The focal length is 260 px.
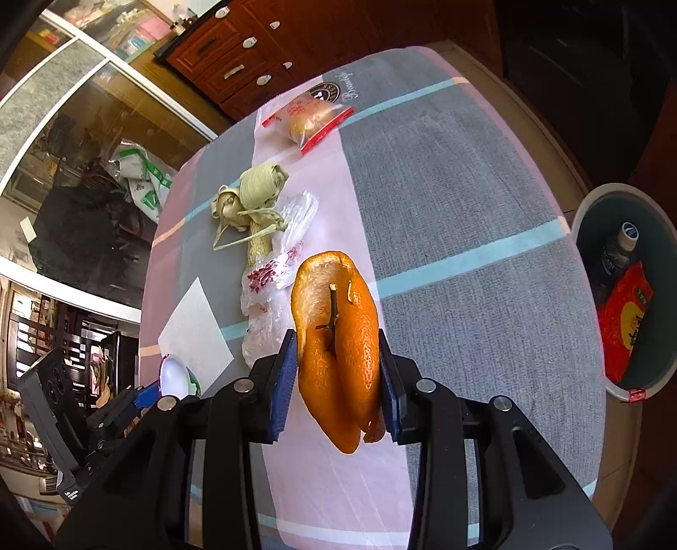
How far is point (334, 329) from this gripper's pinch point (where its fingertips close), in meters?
0.026

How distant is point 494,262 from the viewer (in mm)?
160

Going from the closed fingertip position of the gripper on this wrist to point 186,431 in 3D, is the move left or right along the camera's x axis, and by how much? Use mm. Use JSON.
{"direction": "left", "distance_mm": 49}

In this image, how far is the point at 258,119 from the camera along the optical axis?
376mm

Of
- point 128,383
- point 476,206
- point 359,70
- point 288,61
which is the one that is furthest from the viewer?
point 288,61

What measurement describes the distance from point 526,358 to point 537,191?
12.8 centimetres

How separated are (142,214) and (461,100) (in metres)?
2.282

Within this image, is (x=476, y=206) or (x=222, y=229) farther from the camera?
(x=222, y=229)

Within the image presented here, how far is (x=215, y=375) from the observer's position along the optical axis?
0.248 m

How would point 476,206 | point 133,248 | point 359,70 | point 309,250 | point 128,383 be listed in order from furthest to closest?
point 133,248
point 128,383
point 359,70
point 309,250
point 476,206

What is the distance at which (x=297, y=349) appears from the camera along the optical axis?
0.371ft

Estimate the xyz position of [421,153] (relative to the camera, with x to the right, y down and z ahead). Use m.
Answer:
(0.080, -0.110, 0.214)

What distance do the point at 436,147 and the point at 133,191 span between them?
53.45 inches

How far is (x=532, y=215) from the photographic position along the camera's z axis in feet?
0.502

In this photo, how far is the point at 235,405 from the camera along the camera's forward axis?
2.62 inches

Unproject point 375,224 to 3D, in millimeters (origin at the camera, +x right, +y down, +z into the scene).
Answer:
(34, -40, 215)

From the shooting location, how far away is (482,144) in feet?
0.610

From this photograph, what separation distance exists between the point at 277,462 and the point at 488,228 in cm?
26.4

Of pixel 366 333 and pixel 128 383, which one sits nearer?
pixel 366 333

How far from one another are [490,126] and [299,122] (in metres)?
0.211

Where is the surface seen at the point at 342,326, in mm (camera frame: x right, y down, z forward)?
(3, 22, 102)

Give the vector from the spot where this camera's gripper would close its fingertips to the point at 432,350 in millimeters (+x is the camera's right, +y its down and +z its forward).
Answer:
(66, 16, 35)

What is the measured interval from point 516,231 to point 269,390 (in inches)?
7.44

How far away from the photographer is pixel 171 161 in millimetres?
964

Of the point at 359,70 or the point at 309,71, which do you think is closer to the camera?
the point at 359,70

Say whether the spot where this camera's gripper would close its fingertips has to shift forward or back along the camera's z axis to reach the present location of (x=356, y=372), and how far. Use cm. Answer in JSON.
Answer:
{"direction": "back", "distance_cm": 3.7}

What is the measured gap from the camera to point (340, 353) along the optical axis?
0.323 ft
